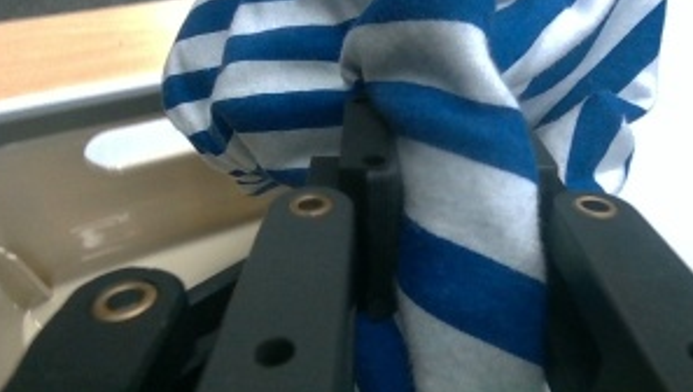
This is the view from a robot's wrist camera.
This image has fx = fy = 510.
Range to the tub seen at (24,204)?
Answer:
19.9cm
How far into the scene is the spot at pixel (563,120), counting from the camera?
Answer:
12.4cm
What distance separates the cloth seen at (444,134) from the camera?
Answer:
8.4cm
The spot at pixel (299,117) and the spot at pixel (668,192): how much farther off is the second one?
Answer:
18.2cm
